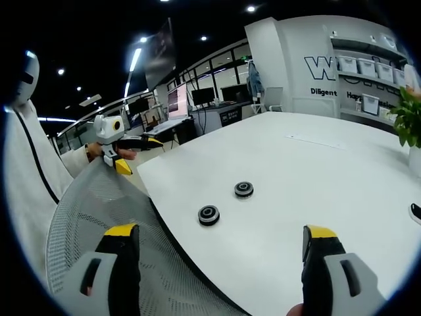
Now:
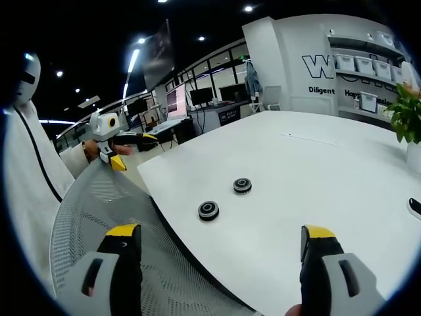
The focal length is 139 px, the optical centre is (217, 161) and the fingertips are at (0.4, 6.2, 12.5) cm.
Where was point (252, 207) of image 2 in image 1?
[254, 211]
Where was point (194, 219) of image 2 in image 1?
[194, 223]
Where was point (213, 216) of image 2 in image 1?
[213, 221]
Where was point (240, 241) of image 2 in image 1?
[241, 248]
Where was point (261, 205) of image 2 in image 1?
[263, 210]
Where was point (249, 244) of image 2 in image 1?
[250, 250]
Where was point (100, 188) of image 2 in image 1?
[99, 188]
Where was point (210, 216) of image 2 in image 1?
[210, 221]
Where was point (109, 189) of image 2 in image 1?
[108, 190]
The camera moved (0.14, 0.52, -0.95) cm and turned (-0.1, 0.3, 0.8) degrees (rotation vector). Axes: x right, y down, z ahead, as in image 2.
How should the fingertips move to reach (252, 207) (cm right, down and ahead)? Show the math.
In image 1: (254, 211)
Lens distortion: small
With the camera's turn undone = (254, 211) rotated by (0.1, -0.3, -0.8) degrees = (254, 210)
Parallax in y = 210 - 207 = 3 px, too small to triangulate
Estimated depth ≈ 26.8 cm
Right of the camera ≈ 7.2 cm
Down from the camera ≈ 9.3 cm
Offset = (right, down, depth) - fingertips = (7.2, 9.3, 26.8) - (0.4, 6.2, 12.5) = (6.8, 3.1, 14.3) cm
Is that point where the fingertips would close? no
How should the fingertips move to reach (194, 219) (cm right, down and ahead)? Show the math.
In image 1: (194, 223)
Lens distortion: small
With the camera's turn undone = (194, 223) rotated by (0.1, -0.3, -0.8) degrees = (194, 223)
Parallax in y = 223 - 219 = 4 px, too small to triangulate
Estimated depth ≈ 27.0 cm
Right of the camera ≈ -4.9 cm
Down from the camera ≈ 12.1 cm
Offset = (right, down, depth) - fingertips = (-4.9, 12.1, 27.0) - (0.4, 6.2, 12.5) = (-5.3, 5.9, 14.5) cm
Is that point where the fingertips would close? no
